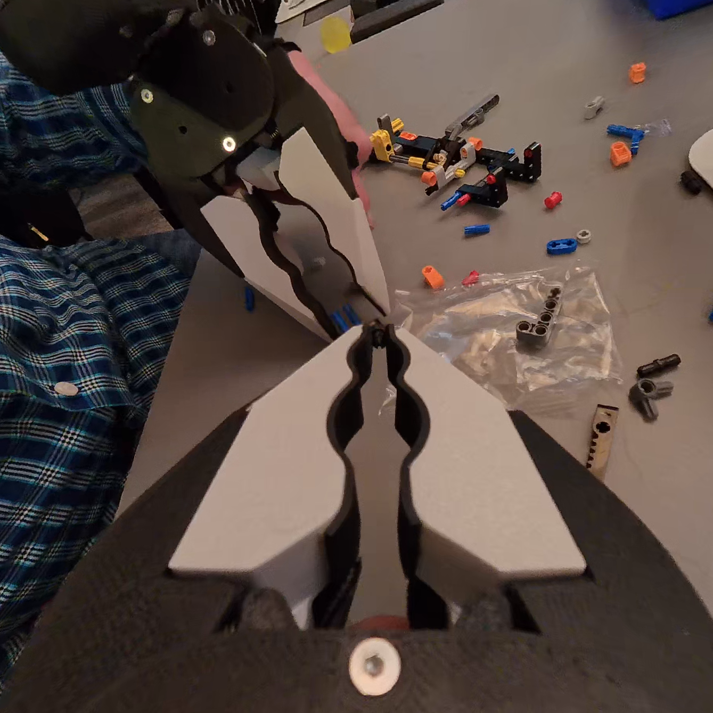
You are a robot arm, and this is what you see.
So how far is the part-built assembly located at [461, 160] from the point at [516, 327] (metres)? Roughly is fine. 0.17 m
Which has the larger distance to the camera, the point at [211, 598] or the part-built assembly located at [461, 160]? the part-built assembly located at [461, 160]
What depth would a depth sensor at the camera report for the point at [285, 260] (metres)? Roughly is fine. 0.25 m
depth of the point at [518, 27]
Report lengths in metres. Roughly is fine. 0.43 m
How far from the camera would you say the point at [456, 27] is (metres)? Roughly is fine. 0.49 m
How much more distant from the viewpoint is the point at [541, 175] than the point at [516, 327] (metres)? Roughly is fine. 0.08 m
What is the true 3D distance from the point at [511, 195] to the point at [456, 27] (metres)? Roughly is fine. 0.34 m
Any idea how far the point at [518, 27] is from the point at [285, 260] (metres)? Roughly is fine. 0.39 m
